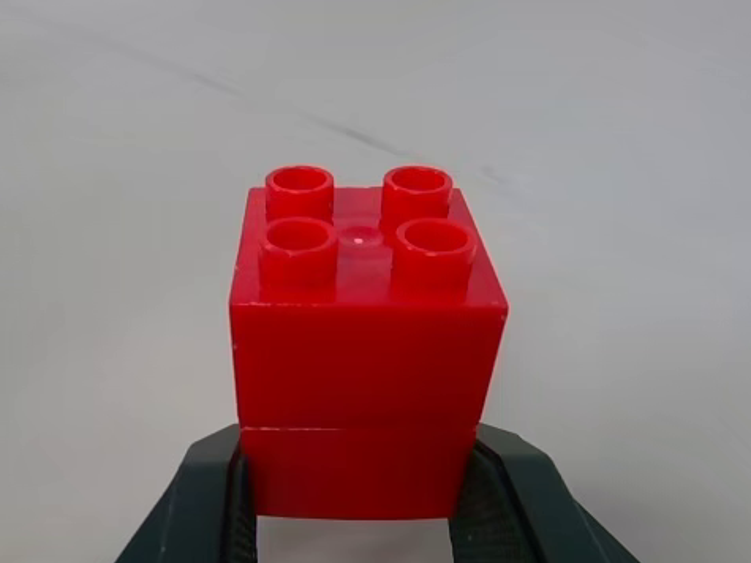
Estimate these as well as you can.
The span of the red cube from edge to edge is 3.1 centimetres.
From one end to the other, the red cube is roughly 4.8 centimetres.
